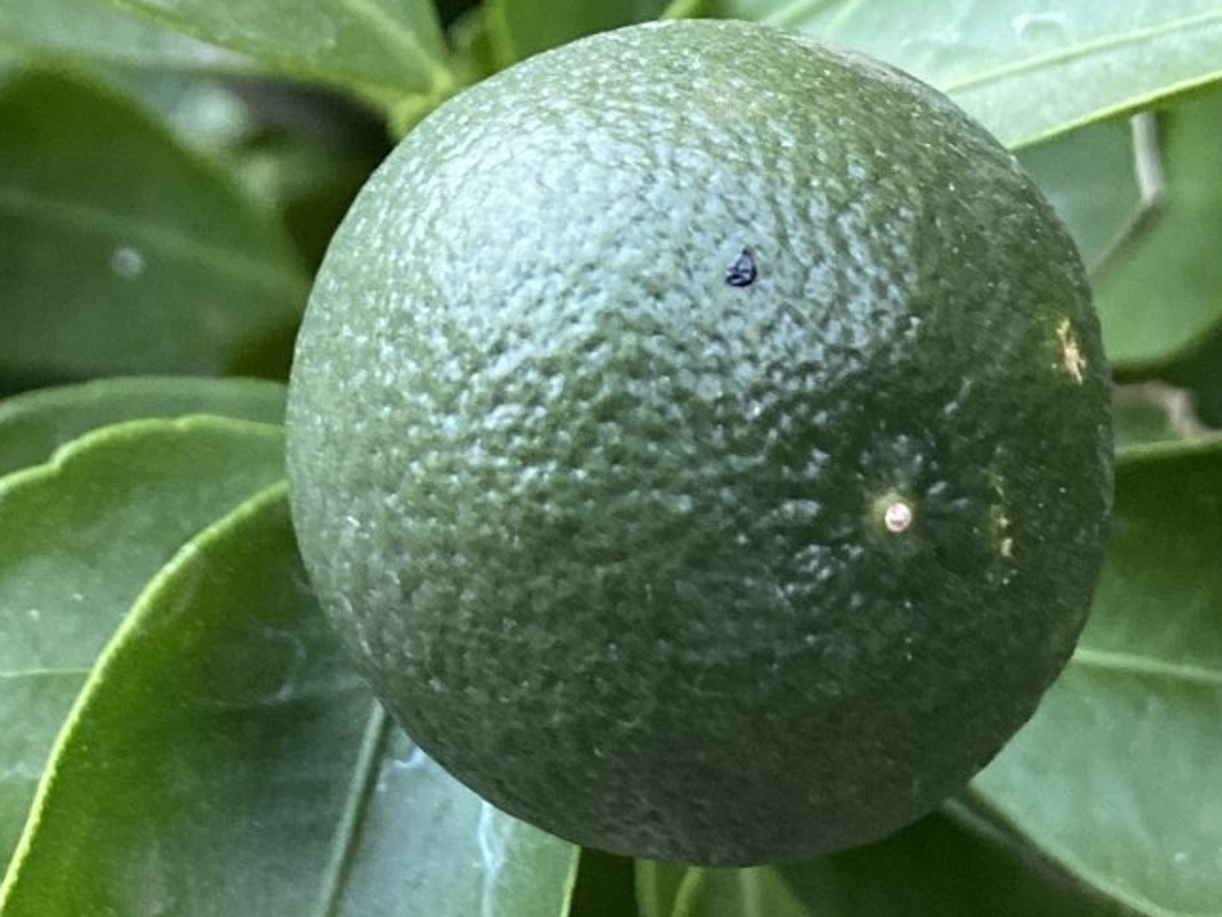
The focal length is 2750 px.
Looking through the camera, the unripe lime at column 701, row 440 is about 0.132 m away.
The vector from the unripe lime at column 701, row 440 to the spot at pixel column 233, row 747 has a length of 0.036 m.
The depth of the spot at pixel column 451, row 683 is 0.137 m.
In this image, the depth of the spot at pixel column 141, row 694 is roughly 0.147 m.
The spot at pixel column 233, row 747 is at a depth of 0.151 m.
